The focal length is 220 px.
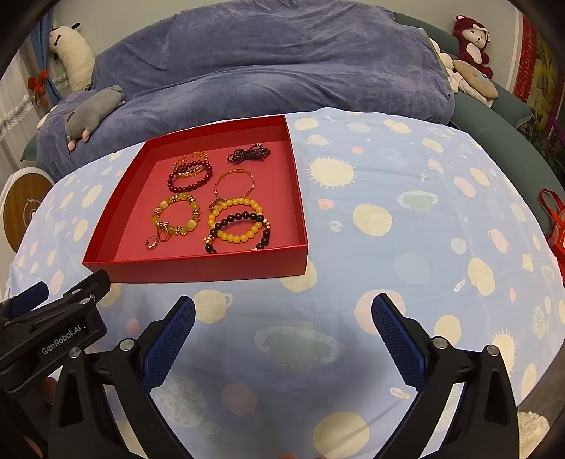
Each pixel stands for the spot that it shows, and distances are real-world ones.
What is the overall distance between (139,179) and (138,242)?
0.12 meters

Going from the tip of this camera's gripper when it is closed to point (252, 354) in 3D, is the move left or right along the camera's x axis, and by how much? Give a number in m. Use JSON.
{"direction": "left", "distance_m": 0.027}

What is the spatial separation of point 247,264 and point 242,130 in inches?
9.37

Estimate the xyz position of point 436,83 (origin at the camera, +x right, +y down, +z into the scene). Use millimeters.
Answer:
(815, -822, 725)

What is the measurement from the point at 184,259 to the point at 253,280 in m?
0.07

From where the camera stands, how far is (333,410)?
0.13m

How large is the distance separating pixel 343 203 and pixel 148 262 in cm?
21.6

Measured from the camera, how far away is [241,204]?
257 millimetres

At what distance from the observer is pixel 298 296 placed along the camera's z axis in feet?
0.62

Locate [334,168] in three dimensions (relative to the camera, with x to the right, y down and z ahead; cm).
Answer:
(7.1, -9.7, 28.9)

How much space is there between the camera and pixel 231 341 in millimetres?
169

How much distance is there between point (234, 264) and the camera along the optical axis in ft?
0.57

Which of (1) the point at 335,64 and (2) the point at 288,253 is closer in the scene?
(2) the point at 288,253

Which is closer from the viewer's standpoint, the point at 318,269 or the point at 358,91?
the point at 318,269

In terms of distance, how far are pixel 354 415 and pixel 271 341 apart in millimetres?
97

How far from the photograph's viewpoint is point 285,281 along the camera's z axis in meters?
0.20

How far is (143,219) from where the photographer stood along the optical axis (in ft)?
0.84

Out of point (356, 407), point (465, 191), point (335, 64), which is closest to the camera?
point (356, 407)

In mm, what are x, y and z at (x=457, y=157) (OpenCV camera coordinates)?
(353, -163, 317)

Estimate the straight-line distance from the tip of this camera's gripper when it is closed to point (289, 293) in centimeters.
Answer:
6.4

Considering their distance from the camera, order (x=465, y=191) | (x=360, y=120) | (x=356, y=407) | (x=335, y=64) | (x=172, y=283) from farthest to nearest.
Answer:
(x=335, y=64)
(x=360, y=120)
(x=465, y=191)
(x=172, y=283)
(x=356, y=407)

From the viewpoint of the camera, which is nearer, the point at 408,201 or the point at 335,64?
the point at 408,201

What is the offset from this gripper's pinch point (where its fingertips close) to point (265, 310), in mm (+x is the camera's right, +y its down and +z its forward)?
(-17, 27, 55)

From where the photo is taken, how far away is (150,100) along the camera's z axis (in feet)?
2.55

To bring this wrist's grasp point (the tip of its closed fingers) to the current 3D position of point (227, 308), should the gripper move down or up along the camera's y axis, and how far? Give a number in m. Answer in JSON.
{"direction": "down", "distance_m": 0.027}

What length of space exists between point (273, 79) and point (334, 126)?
0.56 metres

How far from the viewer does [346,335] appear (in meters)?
0.17
